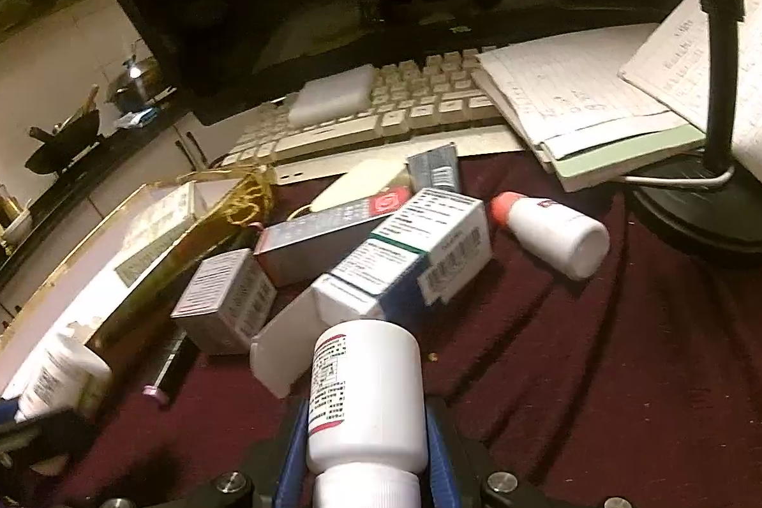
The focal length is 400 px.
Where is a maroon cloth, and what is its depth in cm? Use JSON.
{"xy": [658, 415], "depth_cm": 10.3}
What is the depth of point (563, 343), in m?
0.138
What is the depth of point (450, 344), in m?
0.158
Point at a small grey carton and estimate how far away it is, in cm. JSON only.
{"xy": [226, 300], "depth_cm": 18.5}
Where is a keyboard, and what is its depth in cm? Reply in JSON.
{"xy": [403, 108], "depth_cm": 29.7}
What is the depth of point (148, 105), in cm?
116.2
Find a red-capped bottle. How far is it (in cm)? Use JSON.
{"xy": [552, 233], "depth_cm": 15.0}
